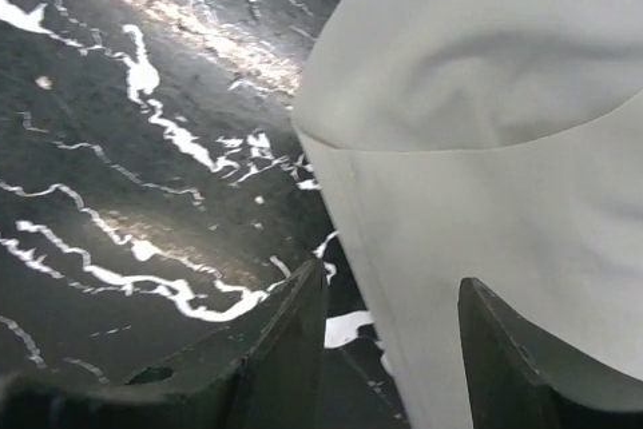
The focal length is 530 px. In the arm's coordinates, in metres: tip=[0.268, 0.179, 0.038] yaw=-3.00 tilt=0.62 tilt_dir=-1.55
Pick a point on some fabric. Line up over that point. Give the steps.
Fabric: at (555, 106)
Where the gripper would land: (380, 252)
Offset right in the image ≈ 0.057 m
Offset up in the image ≈ 0.048 m
Image right, in the arm's axes = (cos(yaw), sin(yaw)) = (cos(-3.00), sin(-3.00)) = (-0.990, -0.141)
Image up, in the arm's axes = (-sin(yaw), cos(yaw)) = (0.141, -0.990)
Move = offset right × image right + offset up × image up = 0.057 × (-0.990, -0.141) + 0.048 × (0.141, -0.990) = (-0.050, -0.056) m
Goal = tip + move = (0.268, 0.179) + (-0.050, -0.056) = (0.218, 0.123) m
Distance to move = √((-0.050)² + (-0.056)²) = 0.075 m
Lined up already (within 0.02 m)? 0.075 ≥ 0.02, so no
